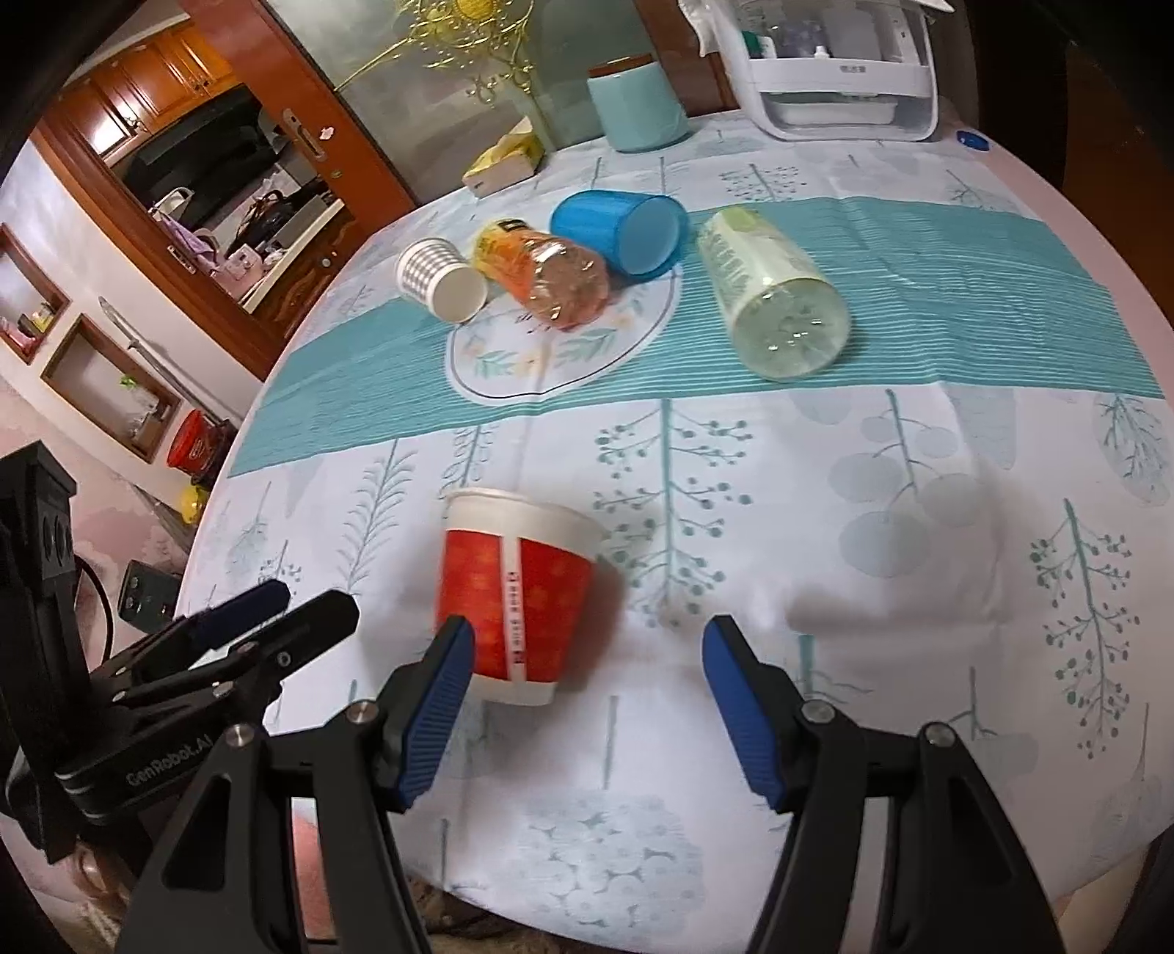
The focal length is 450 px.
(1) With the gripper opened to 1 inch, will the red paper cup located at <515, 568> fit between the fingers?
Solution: no
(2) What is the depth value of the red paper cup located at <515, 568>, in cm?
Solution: I'd say 15.9 centimeters.
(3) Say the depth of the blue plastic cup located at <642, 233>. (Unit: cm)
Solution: Estimated at 27.3 centimeters.
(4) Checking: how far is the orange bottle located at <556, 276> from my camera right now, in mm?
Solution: About 265 millimeters.
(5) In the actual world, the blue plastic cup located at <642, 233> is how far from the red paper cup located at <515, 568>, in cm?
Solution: Close to 25.0 centimeters.
